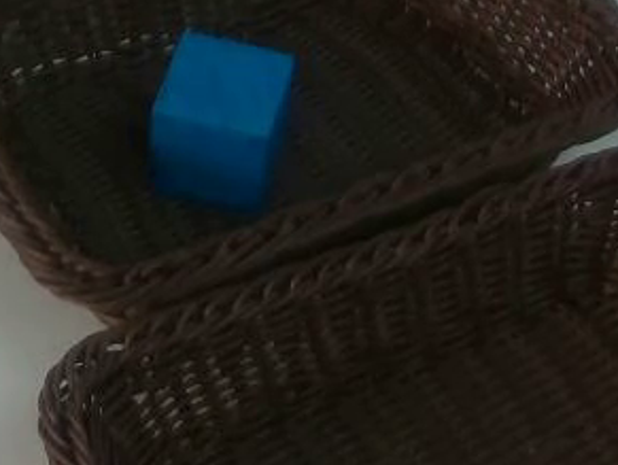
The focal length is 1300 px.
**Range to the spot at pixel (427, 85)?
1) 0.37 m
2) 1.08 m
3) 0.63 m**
3

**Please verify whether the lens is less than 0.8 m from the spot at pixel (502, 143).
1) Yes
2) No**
1

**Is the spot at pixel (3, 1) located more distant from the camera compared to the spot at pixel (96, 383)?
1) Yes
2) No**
1

